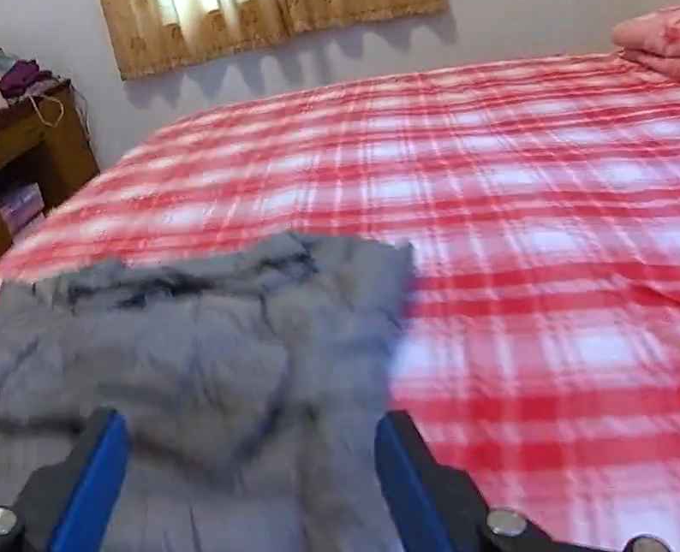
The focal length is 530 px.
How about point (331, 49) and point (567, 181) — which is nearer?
point (567, 181)

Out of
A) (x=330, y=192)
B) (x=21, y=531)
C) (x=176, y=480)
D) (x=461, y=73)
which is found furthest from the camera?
(x=461, y=73)

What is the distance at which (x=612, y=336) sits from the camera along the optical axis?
0.369 metres

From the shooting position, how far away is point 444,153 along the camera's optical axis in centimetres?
74.9

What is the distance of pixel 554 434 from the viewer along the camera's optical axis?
0.309 metres

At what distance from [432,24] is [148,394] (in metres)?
1.971

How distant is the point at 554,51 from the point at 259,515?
2.112m

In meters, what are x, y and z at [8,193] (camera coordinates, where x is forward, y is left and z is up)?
(1.932, 1.433, 0.371)

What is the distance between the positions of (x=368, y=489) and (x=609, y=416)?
0.168 m

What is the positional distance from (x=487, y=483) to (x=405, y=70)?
2013 millimetres

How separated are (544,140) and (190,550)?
69.9cm

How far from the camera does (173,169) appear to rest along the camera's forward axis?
38.74 inches

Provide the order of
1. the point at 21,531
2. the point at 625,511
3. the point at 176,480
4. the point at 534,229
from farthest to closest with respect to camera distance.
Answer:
the point at 534,229, the point at 176,480, the point at 625,511, the point at 21,531

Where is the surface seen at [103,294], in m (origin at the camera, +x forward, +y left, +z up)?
(0.528, 0.256, -0.021)

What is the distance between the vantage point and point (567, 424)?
31.2cm

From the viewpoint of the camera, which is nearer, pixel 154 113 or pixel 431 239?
pixel 431 239

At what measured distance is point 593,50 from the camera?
1822 mm

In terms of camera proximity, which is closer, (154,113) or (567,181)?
(567,181)

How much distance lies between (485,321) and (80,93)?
8.110ft

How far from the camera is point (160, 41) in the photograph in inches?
80.94

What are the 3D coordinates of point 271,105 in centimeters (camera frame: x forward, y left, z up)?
(130.1, 16.7, 44.3)

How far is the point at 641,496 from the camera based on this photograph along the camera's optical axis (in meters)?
0.251

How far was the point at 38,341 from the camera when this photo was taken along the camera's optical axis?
1.455 ft
